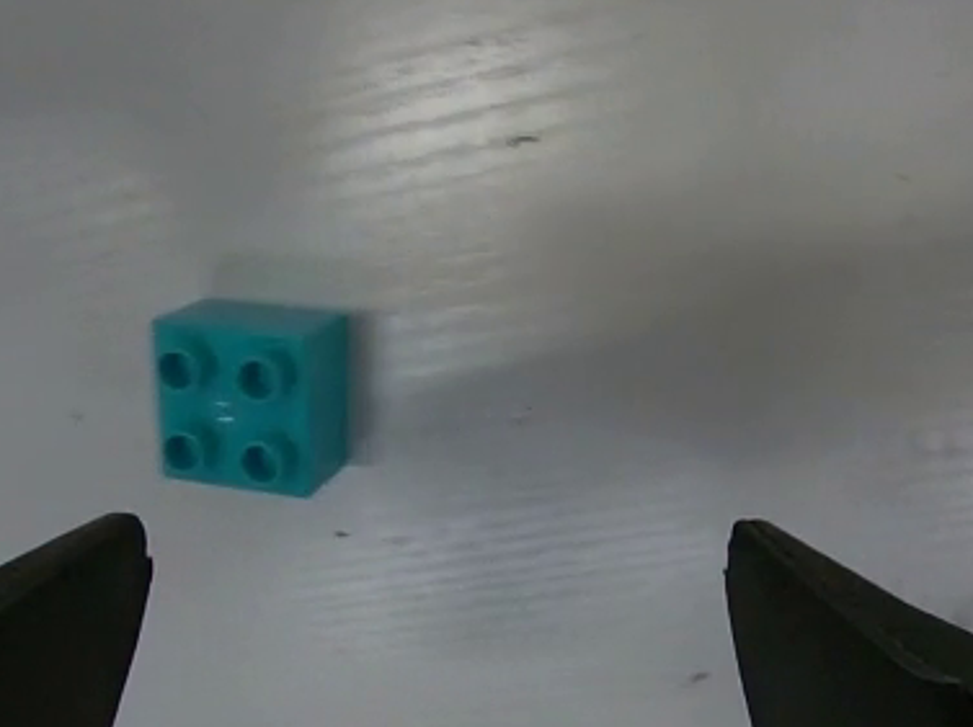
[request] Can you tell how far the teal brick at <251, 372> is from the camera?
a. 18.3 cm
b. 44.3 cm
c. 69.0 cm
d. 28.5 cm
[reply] a
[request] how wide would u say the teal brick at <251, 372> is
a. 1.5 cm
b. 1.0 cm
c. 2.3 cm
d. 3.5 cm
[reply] d
